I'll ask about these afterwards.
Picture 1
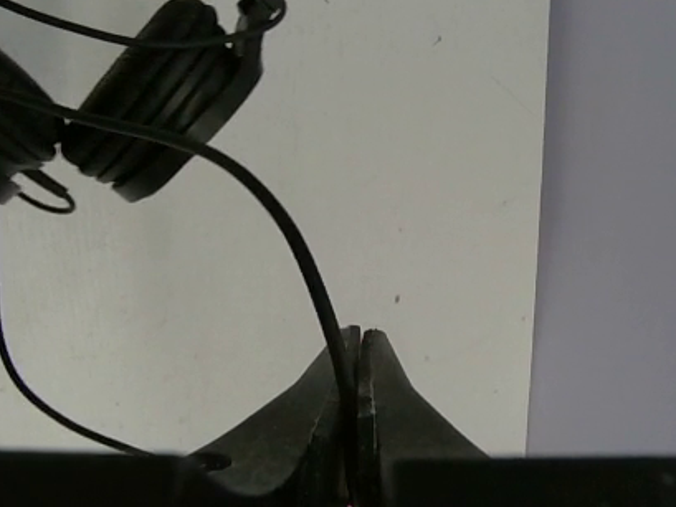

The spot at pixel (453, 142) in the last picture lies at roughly 53.6cm from the camera.
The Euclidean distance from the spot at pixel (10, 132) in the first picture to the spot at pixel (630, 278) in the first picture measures 55.3cm.
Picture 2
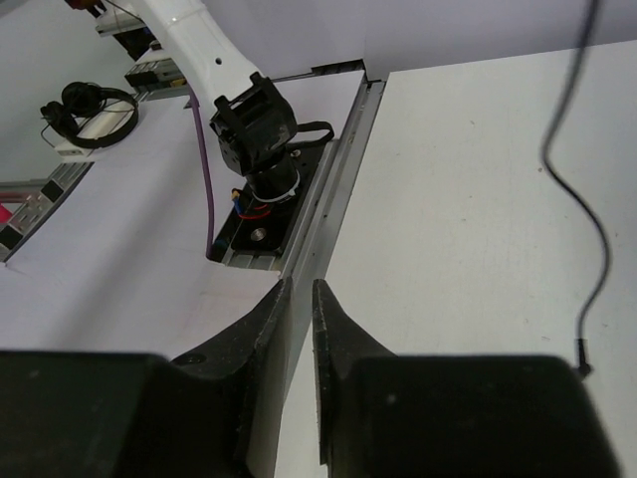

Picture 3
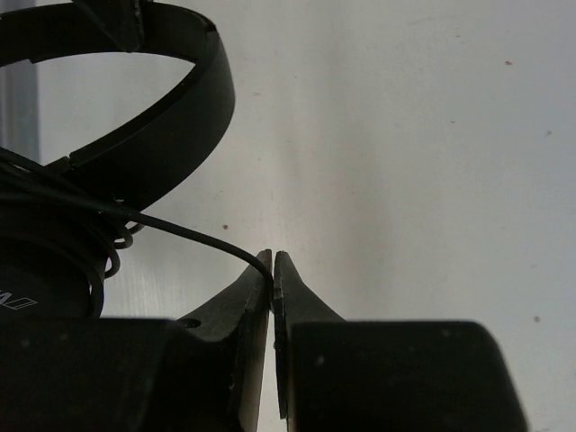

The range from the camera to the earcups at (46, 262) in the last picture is 9.9cm.
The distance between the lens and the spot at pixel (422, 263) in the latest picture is 35.9cm.
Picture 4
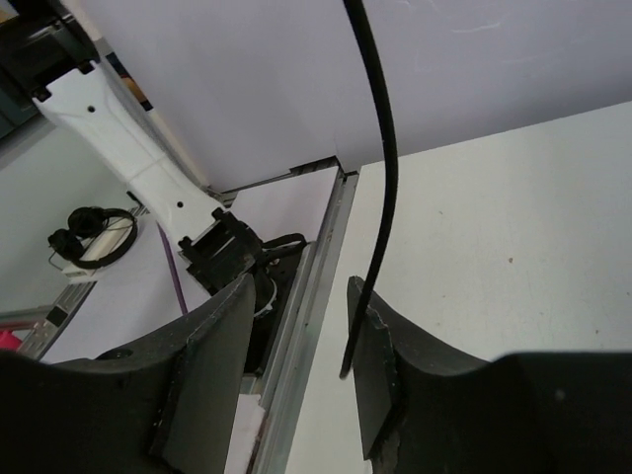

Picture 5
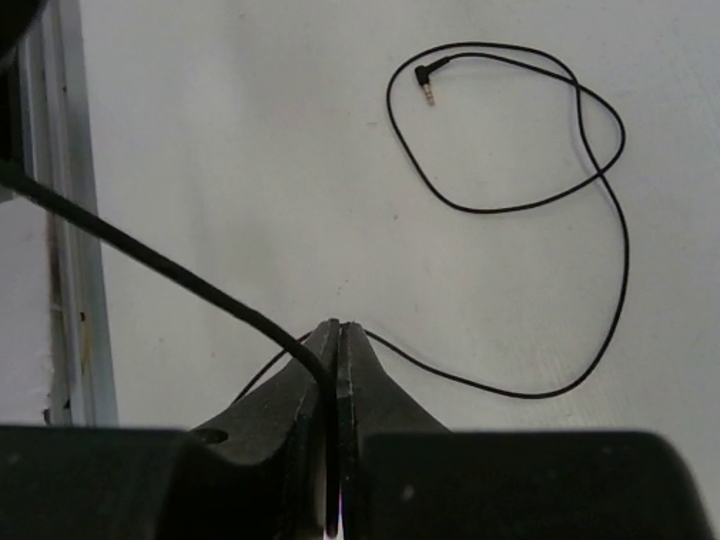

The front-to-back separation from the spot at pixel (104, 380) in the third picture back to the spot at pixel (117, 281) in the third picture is 28.6cm.
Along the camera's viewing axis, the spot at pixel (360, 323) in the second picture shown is 36.6cm out.
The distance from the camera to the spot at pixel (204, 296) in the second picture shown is 44.7cm.
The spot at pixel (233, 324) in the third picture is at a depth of 7.4cm.
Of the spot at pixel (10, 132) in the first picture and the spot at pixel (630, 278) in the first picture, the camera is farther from the spot at pixel (630, 278) in the first picture.
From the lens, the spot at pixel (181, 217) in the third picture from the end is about 33.1cm away.
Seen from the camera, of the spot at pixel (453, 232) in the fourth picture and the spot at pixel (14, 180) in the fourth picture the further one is the spot at pixel (14, 180) in the fourth picture.
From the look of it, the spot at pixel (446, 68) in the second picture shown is 60.1cm from the camera.
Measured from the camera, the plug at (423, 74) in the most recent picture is 35.6cm away.
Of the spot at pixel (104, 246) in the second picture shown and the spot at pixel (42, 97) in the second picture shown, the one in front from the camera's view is the spot at pixel (104, 246) in the second picture shown.
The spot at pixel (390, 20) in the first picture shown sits 46.5cm from the camera.
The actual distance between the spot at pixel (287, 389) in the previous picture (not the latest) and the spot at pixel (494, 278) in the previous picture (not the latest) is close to 24.7cm.
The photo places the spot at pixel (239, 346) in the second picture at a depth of 8.3cm.
